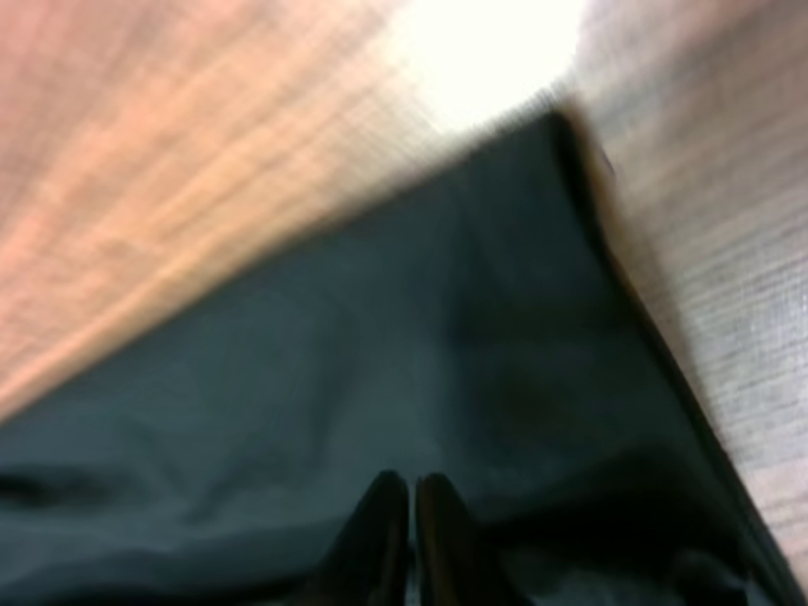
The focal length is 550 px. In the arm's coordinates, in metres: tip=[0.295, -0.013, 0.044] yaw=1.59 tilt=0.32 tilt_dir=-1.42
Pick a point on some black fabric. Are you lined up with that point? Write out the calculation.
Black fabric: at (435, 344)
Spot straight below the gripper: (473, 354)
Error right in the picture ≈ -0.010 m
Error up in the picture ≈ 0.001 m
Picture right, in the arm's axes = (cos(yaw), sin(yaw)) = (cos(1.59), sin(1.59)) = (-0.019, 1.000)
Picture up, in the arm's axes = (-sin(yaw), cos(yaw)) = (-1.000, -0.019)
Move = error right · picture right + error up · picture up = -0.010 · (-0.019, 1.000) + 0.001 · (-1.000, -0.019) = (-0.001, -0.010) m
Goal = tip + move = (0.295, -0.013) + (-0.001, -0.010) = (0.294, -0.023) m
Length of the move = √((-0.001)² + (-0.010)²) = 0.010 m
Lined up (within 0.02 m)? 0.010 < 0.02, so yes
